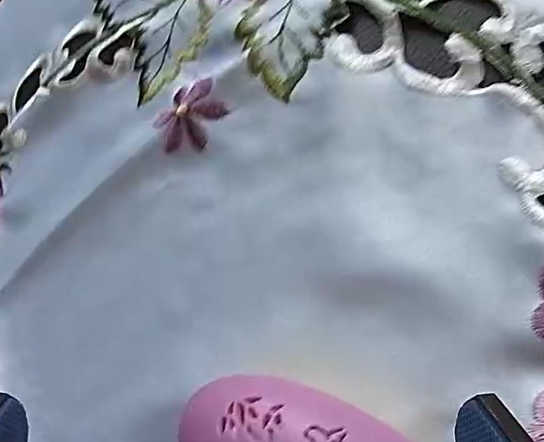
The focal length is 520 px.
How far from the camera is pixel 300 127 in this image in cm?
15.3

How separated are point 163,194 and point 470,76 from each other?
0.342ft

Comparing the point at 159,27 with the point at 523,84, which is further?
the point at 159,27

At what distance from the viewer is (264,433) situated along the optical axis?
10.8cm

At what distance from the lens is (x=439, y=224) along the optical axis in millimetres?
126

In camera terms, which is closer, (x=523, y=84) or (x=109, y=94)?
(x=523, y=84)

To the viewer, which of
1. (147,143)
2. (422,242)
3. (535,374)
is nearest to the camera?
(535,374)

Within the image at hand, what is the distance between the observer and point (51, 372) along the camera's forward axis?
0.174 metres

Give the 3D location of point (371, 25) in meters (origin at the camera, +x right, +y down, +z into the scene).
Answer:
(0.031, -0.060, 0.150)

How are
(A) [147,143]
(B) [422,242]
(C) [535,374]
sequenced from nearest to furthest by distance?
(C) [535,374], (B) [422,242], (A) [147,143]

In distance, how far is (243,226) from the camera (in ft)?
0.503

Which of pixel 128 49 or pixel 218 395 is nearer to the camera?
pixel 218 395

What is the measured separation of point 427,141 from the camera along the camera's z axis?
13.3 cm

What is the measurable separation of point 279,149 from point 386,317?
0.060 metres

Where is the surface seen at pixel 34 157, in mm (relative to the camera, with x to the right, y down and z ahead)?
(-105, -29, 212)

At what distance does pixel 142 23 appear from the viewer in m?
0.199

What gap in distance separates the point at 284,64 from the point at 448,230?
7.5 centimetres

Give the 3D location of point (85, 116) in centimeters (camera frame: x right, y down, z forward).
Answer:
(-7.6, -4.4, 20.1)

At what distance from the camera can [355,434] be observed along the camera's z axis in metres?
0.104

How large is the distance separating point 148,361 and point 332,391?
62mm

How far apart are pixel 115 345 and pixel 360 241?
89 mm

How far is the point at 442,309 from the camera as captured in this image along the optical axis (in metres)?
0.120
